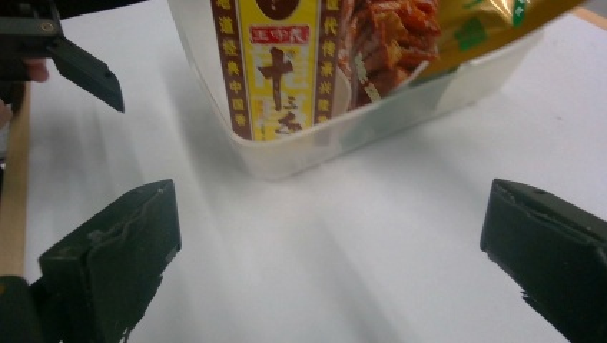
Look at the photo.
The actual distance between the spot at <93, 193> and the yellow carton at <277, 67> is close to 16cm.
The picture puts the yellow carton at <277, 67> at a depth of 16cm.
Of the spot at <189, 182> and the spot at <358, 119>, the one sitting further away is the spot at <189, 182>.
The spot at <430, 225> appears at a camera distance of 19cm.
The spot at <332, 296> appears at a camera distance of 17cm.
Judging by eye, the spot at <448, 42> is 17cm from the camera.
